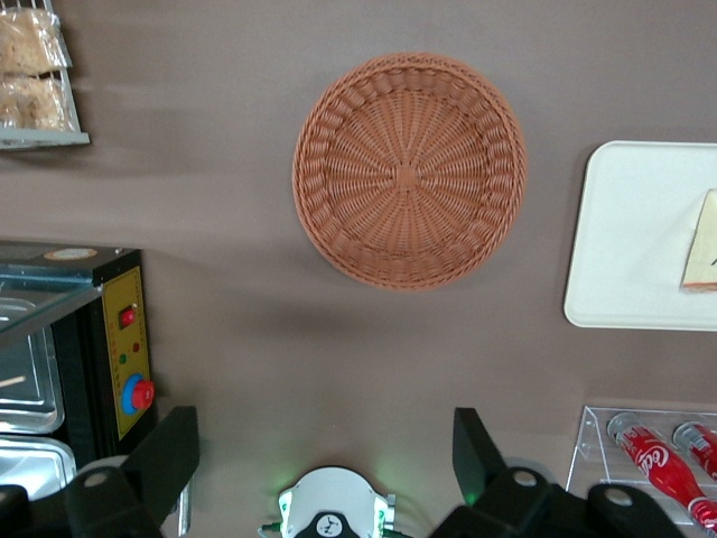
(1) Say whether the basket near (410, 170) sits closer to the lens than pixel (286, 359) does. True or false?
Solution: True.
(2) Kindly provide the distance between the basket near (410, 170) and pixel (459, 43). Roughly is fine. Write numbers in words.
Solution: Seventeen centimetres.
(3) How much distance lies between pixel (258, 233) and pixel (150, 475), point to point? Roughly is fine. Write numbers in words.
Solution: Fifty-three centimetres.
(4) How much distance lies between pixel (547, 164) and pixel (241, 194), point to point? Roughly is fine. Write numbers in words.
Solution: Forty-two centimetres.
